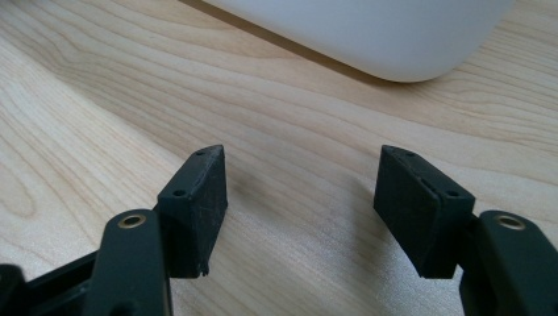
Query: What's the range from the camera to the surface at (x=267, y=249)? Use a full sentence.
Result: The scene depth at the surface at (x=267, y=249) is 98 mm.
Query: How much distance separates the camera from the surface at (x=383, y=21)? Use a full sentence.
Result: Measured from the camera, the surface at (x=383, y=21) is 106 mm away.
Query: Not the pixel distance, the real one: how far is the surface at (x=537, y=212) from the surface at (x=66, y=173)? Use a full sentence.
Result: The segment joining the surface at (x=537, y=212) and the surface at (x=66, y=173) has a length of 180 mm.
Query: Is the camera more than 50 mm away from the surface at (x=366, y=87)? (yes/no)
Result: yes
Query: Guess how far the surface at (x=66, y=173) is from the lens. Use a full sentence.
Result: The camera sees the surface at (x=66, y=173) at a depth of 112 mm.
